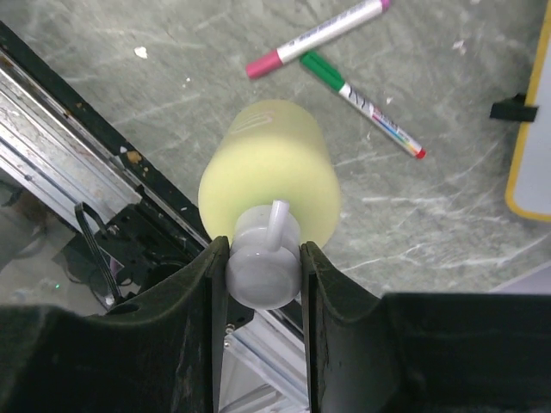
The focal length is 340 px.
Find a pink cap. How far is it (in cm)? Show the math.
Location: (269, 62)
Opposite edges: (247, 73), (278, 57)
Apparent span = √((278 − 247)² + (73 − 57)²) = 35 px
True span ≈ 2.8 cm
Distance from the camera = focal length × true span / apparent span = 340 × 2.8 / 35 = 27.2 cm
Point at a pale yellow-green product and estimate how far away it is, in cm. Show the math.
Location: (270, 157)
Opposite edges: (207, 167), (335, 175)
Apparent span = √((335 − 207)² + (175 − 167)²) = 128 px
True span ≈ 6.4 cm
Distance from the camera = focal length × true span / apparent span = 340 × 6.4 / 128 = 17.0 cm
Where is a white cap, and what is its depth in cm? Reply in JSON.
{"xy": [263, 270], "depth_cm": 13.0}
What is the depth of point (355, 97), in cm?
28.7
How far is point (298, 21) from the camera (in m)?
0.270
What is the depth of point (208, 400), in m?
0.095
